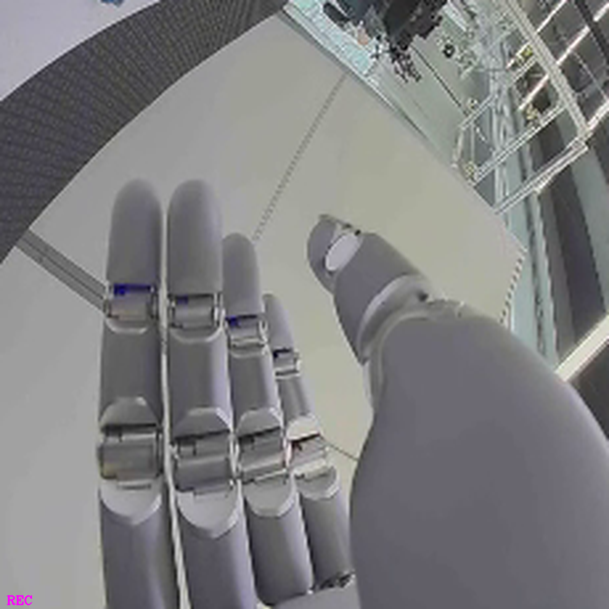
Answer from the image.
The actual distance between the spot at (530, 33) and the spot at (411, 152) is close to 2.1 feet.
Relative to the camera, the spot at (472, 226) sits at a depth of 5.0 feet.
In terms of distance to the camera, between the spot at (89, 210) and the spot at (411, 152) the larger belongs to the spot at (411, 152).
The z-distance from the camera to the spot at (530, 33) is 3.6 feet.
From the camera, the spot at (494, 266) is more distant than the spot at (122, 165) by 0.8 feet.
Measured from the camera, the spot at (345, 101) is 4.7 feet away.
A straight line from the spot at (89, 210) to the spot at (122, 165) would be 0.6 feet long.
